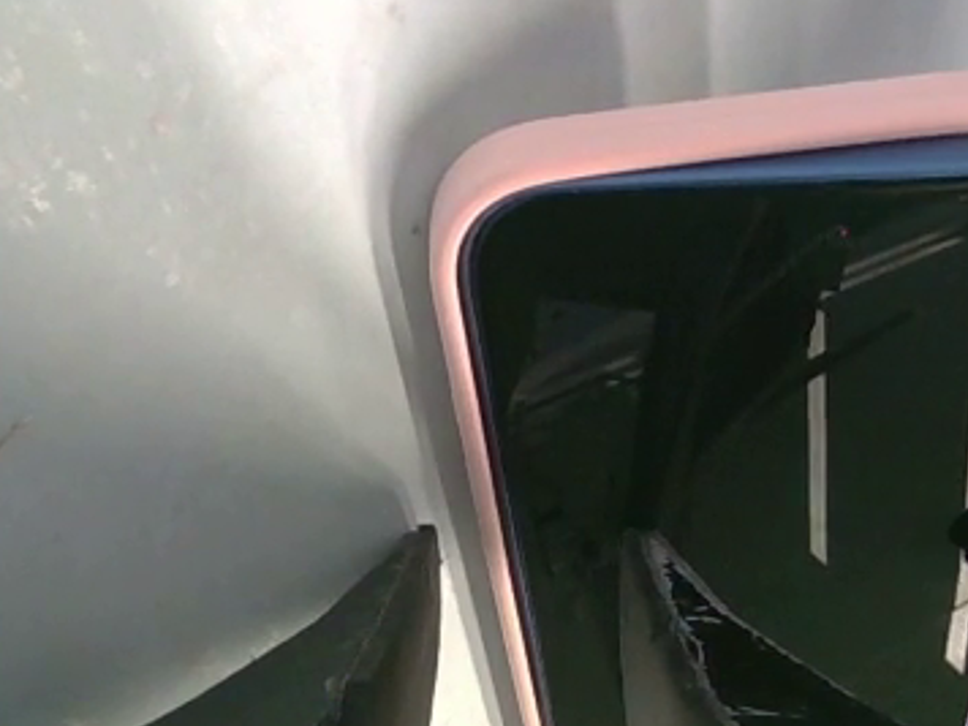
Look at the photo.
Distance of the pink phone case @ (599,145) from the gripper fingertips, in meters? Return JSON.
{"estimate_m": 0.059}
